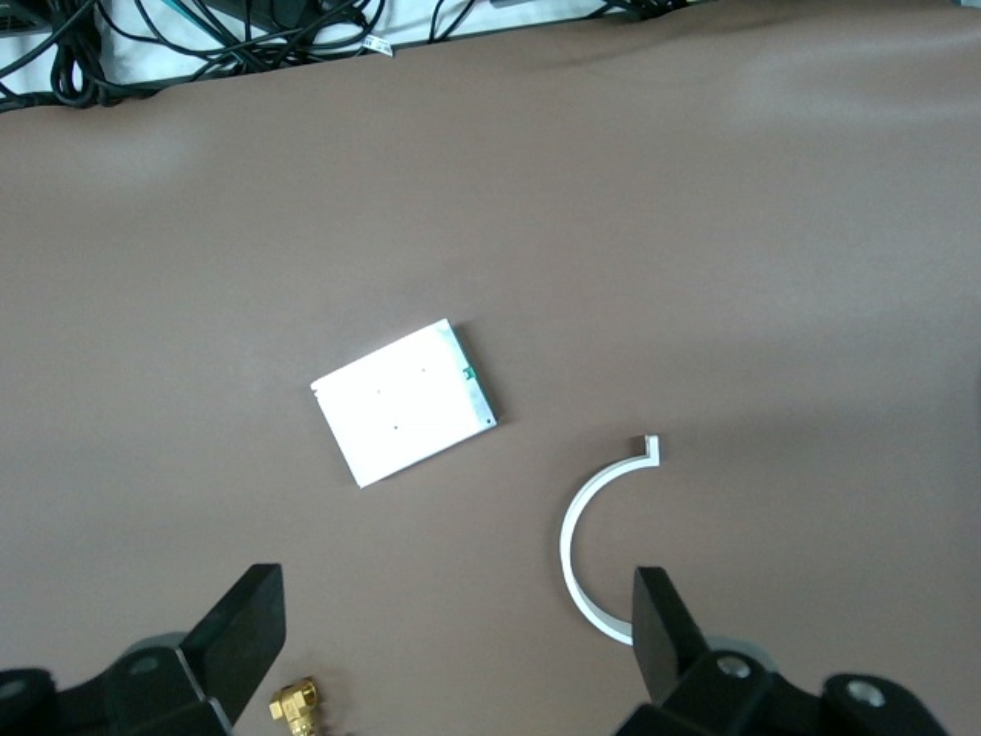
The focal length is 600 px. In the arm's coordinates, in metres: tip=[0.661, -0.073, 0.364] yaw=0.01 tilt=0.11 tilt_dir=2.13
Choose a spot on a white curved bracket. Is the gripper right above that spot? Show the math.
White curved bracket: pixel (618, 629)
Going straight down, the gripper lands at: (510, 447)
Gap right in the image ≈ 0.092 m
Gap up in the image ≈ -0.158 m
Image right, in the arm's axes = (cos(yaw), sin(yaw)) = (cos(0.01), sin(0.01)) = (1.000, 0.010)
Image up, in the arm's axes = (-sin(yaw), cos(yaw)) = (-0.010, 1.000)
Move = gap right · image right + gap up · image up = 0.092 · (1.000, 0.010) + (-0.158) · (-0.010, 1.000) = (0.094, -0.157) m
Goal = tip + move = (0.661, -0.073) + (0.094, -0.157) = (0.755, -0.230) m
Length of the move = √(0.094² + (-0.157)²) = 0.183 m
Lined up (within 0.02 m)? 0.183 ≥ 0.02, so no
